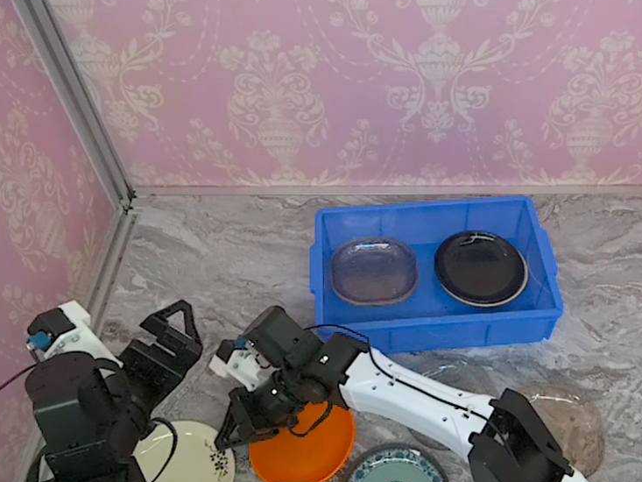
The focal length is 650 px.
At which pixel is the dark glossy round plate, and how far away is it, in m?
(479, 270), 1.081 m
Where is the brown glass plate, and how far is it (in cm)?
(577, 428), 93.5 cm
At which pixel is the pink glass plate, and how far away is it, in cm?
(377, 271), 109.2 cm
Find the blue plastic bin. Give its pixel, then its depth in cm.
(414, 278), 106.9 cm
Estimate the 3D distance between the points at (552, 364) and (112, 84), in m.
0.85
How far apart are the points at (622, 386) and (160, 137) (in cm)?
89.8
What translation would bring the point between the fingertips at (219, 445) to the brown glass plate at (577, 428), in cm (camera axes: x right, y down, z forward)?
50.9, -1.9, 2.2
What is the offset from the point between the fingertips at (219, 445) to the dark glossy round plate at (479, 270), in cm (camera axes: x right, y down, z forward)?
38.5, -24.1, 16.8
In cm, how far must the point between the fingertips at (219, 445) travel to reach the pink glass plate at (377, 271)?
36.8
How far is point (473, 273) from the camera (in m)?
1.08
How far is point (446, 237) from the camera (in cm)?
111.9
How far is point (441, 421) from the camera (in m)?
0.69
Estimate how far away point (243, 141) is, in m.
1.19
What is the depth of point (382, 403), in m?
0.74
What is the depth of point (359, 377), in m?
0.76
